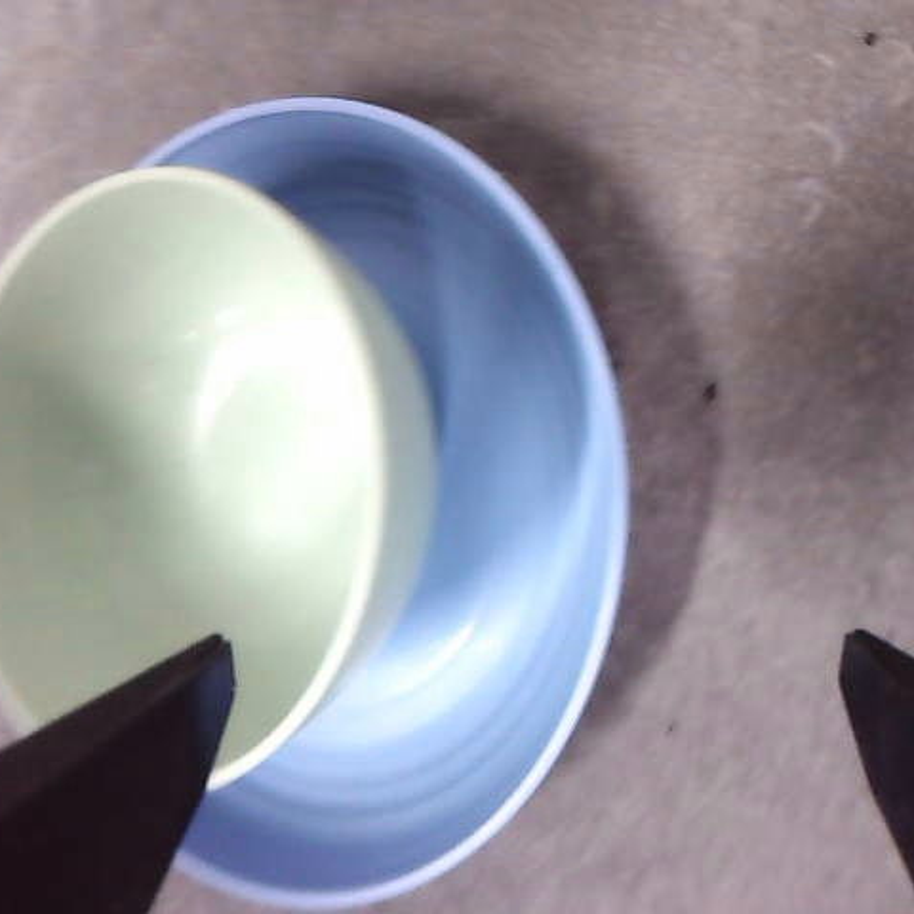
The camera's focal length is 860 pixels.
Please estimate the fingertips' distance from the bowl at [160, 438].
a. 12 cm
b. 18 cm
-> b
